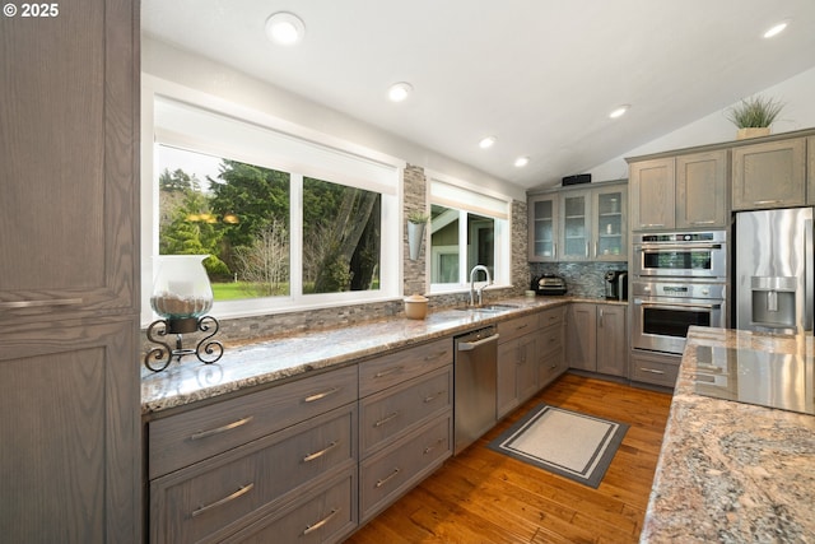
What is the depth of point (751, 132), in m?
3.320
